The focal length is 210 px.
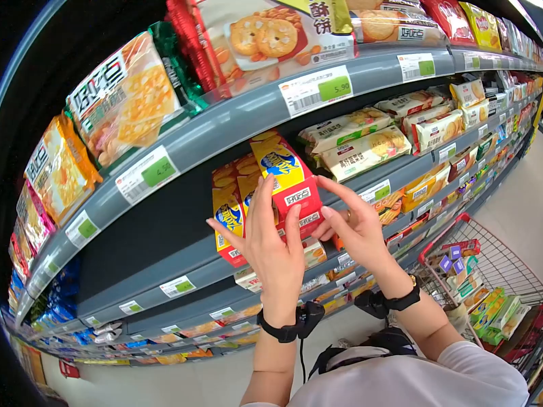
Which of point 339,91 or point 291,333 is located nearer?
point 339,91

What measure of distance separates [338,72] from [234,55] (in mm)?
113

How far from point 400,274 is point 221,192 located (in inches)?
13.28

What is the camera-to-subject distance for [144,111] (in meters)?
0.167

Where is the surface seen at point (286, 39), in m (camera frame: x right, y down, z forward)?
(0.009, -0.158, 0.156)

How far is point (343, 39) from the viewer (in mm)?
166

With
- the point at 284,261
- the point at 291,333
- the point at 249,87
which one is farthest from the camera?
the point at 291,333

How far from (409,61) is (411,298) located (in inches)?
13.59

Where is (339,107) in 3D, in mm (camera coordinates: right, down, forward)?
(204, -303, 580)

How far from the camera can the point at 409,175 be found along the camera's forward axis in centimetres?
37.8

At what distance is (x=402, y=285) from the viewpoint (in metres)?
0.247

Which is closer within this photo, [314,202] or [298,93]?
[298,93]

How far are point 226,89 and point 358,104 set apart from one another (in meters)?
0.560

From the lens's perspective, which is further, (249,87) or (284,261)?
(284,261)

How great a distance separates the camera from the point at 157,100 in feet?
0.540

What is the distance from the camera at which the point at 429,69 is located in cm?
19.2

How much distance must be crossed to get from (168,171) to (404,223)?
645 millimetres

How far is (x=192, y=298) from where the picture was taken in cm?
56.2

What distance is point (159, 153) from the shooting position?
19.5 cm

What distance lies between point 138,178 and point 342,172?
323 mm

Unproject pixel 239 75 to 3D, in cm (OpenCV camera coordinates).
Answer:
(-3.5, -12.3, 17.5)

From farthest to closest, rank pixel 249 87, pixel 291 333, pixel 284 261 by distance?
pixel 291 333
pixel 284 261
pixel 249 87

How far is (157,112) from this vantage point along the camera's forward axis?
173 mm
